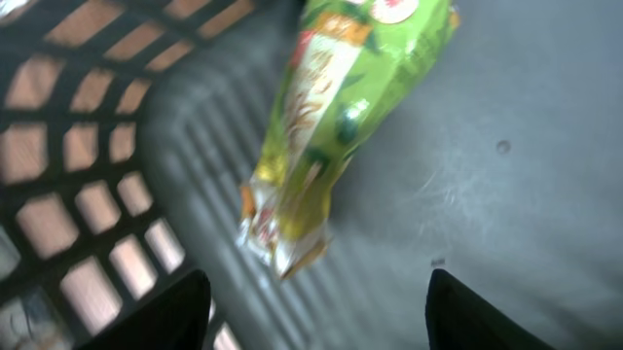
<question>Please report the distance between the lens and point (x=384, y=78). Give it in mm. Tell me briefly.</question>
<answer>Looks like 103mm.</answer>
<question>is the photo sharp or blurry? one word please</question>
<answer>blurry</answer>
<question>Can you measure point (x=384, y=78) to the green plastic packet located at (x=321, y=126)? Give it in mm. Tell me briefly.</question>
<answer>Around 26mm.</answer>
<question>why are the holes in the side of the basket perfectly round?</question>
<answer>they aren't round, they look more like rectangular slots.</answer>
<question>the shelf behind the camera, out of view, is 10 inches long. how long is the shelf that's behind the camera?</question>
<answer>the shelf behind the camera is 10 inches long.</answer>
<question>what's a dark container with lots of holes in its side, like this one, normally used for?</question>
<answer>it's normally used for holding or carrying things.</answer>
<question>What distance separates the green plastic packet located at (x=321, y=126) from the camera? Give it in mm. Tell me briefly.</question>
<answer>Close to 110mm.</answer>
